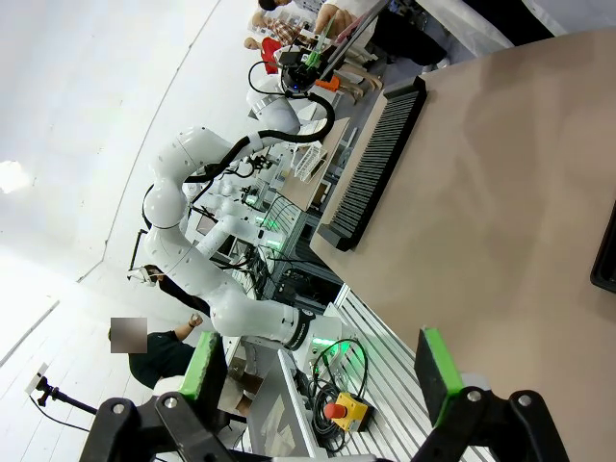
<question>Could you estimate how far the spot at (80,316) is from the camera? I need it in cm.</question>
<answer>332.8 cm, roughly.</answer>
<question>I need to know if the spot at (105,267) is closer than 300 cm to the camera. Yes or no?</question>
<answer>No.</answer>
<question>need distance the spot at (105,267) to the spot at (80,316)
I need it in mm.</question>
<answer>~1613 mm</answer>
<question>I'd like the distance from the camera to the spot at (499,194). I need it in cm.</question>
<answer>Depth: 46.7 cm.</answer>
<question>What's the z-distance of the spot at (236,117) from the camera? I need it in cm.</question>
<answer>Somewhere near 476.9 cm.</answer>
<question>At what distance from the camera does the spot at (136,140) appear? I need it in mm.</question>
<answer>About 4478 mm.</answer>
